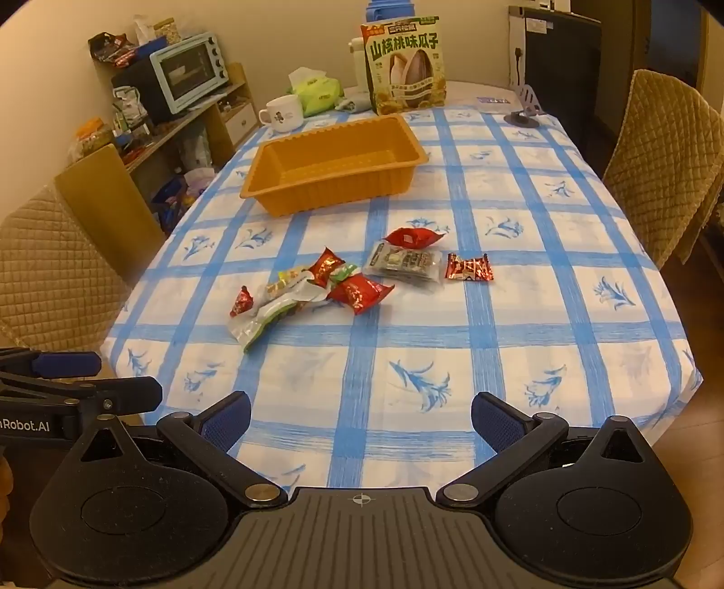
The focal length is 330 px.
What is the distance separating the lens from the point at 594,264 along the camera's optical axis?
35.9cm

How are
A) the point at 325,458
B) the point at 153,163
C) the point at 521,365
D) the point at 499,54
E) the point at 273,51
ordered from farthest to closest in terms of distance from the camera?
the point at 153,163 → the point at 273,51 → the point at 499,54 → the point at 521,365 → the point at 325,458

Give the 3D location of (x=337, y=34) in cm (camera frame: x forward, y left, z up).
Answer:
(110.0, 10.1, 121.0)

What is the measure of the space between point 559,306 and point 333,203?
1.152 ft

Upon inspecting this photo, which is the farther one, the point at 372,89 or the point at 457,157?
the point at 372,89

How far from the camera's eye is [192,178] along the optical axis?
1203 millimetres

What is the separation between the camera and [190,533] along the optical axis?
0.136 ft

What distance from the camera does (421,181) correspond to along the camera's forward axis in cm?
51.5

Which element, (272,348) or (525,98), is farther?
(525,98)

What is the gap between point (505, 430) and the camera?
0.318 feet

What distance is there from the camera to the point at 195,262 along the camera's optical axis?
0.482 meters

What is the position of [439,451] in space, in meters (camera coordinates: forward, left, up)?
(0.266, -0.067, -0.117)

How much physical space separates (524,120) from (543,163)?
237mm

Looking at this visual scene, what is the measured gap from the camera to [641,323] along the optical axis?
0.971ft

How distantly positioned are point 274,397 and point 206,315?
0.535 feet

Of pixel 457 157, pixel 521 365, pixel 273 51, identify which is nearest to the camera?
pixel 521 365

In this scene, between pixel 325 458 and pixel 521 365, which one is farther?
pixel 521 365

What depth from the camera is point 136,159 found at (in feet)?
2.692

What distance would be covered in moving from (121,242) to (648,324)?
1.446 metres

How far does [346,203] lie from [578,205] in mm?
370

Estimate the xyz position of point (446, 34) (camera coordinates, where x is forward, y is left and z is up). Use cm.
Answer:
(102.4, -35.6, 116.4)

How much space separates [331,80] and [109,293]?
3.208 ft

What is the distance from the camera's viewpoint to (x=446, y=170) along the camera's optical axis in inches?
20.84
